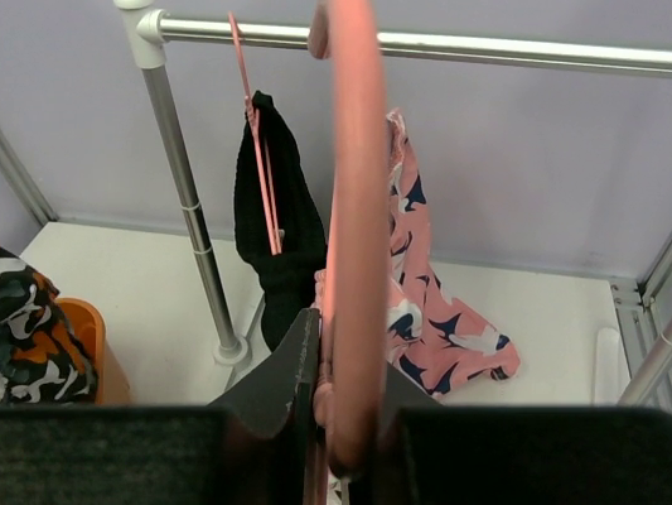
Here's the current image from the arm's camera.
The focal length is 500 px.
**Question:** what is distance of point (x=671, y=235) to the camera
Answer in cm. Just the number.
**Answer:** 78

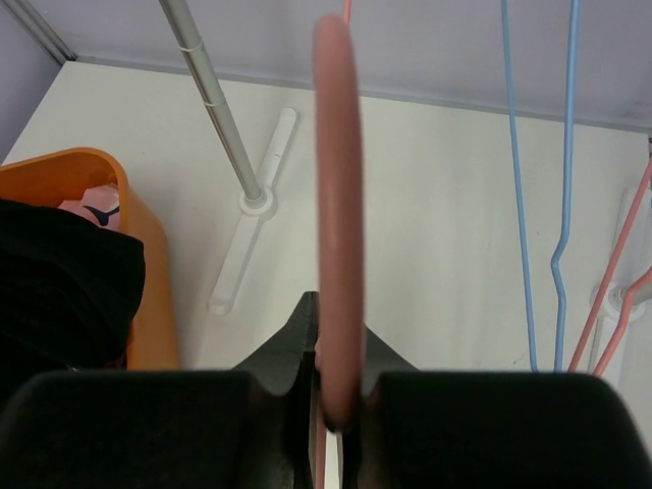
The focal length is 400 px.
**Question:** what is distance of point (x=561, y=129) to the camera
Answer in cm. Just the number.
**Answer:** 66

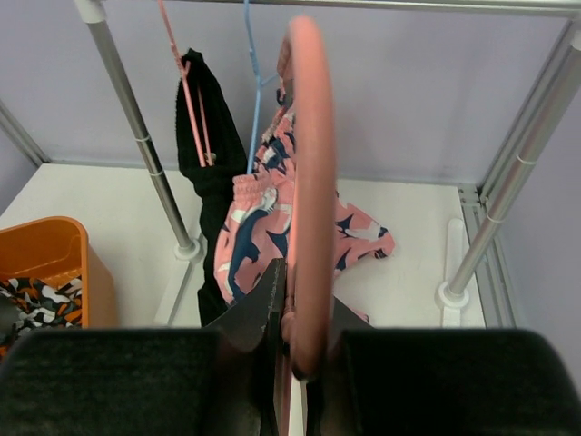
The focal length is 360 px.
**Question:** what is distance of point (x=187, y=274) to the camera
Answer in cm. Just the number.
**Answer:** 72

